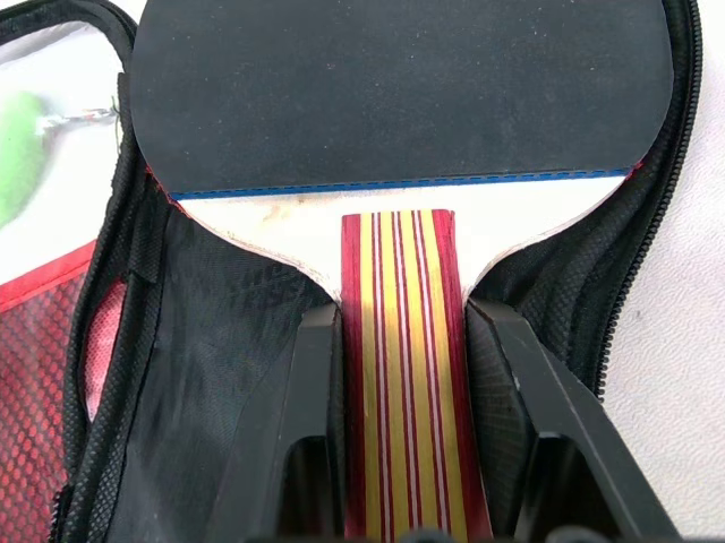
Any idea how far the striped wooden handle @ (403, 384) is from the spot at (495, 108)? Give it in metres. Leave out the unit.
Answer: 0.072
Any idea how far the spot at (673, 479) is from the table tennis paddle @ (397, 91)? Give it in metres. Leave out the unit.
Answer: 0.115
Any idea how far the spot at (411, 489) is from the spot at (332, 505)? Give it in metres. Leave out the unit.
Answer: 0.017
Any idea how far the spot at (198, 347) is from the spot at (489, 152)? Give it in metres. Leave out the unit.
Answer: 0.099
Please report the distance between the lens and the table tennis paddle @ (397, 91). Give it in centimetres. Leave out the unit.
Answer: 11.4
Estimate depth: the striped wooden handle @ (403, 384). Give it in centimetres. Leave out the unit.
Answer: 8.0
